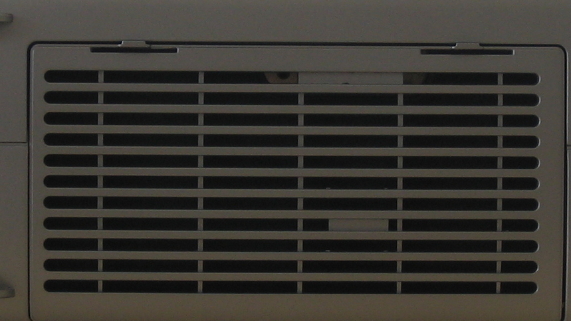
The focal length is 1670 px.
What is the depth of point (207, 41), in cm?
50.1
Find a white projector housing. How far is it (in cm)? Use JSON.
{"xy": [260, 194], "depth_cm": 49.7}
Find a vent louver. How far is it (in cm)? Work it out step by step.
Pixel: (297, 183)
Edge pixels: (32, 183), (563, 187)
Apparent span = sqrt((563 - 32)^2 + (187 - 183)^2) = 531 px
True span: about 16.0 cm
Distance = focal length * true span / apparent span = 1670 * 16.0 / 531 = 50.3 cm
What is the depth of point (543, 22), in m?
0.503
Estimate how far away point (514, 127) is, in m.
0.506
